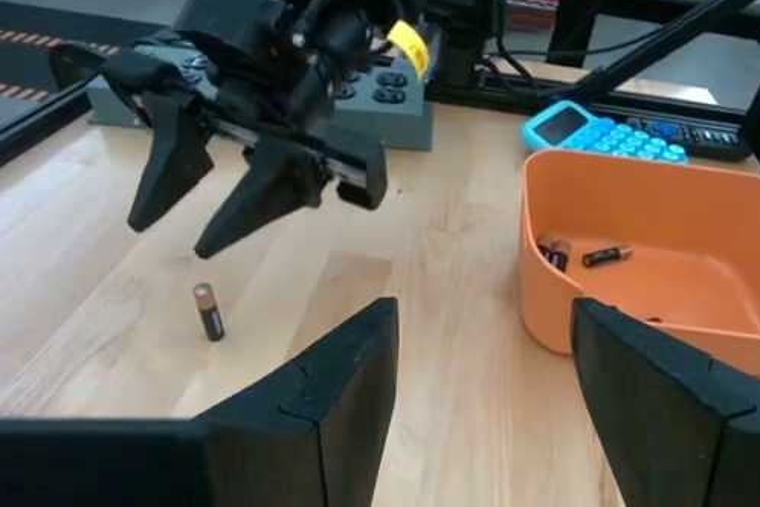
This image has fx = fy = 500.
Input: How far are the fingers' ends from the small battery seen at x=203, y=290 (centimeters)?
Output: 23.0 centimeters
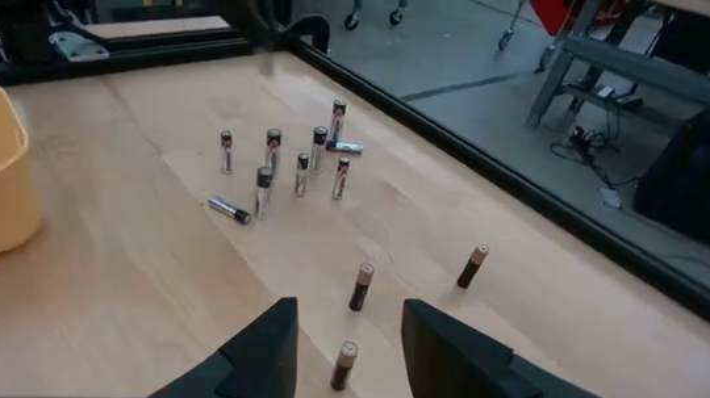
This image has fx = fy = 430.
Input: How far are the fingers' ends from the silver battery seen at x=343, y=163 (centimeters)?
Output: 29.5 centimeters
